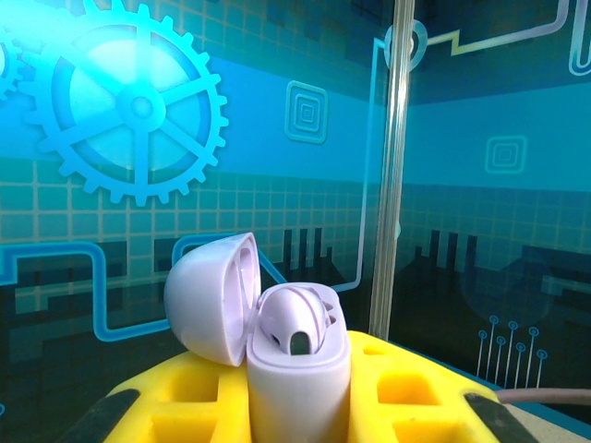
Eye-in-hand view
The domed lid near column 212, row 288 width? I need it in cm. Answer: 2.0 cm
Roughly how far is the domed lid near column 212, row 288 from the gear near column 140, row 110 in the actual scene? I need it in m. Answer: 0.540 m
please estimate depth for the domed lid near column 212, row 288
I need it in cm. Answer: 6.5 cm
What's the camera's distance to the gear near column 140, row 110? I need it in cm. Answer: 52.9 cm
